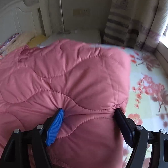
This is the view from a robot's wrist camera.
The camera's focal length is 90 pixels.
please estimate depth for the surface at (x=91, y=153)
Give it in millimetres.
69 millimetres.
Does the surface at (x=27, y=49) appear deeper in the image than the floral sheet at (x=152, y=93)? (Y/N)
Y.
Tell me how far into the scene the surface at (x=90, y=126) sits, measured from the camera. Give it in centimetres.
9 centimetres.
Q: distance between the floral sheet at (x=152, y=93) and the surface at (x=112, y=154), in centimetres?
15 centimetres.
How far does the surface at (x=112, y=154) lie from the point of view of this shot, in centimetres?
7 centimetres.
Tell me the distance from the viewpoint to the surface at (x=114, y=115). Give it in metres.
0.10 metres.
